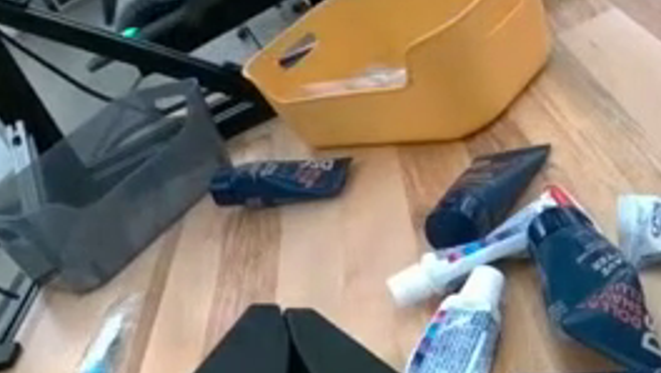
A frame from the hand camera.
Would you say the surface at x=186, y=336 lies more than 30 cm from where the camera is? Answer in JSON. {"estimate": true}
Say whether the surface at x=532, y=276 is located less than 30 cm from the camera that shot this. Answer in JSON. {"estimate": false}
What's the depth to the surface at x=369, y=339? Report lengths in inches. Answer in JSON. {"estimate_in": 16.2}
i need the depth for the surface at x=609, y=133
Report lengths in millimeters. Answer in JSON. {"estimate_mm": 477}
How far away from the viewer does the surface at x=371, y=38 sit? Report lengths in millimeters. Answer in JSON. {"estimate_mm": 705}
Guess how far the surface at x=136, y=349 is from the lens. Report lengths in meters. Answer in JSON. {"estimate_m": 0.508}
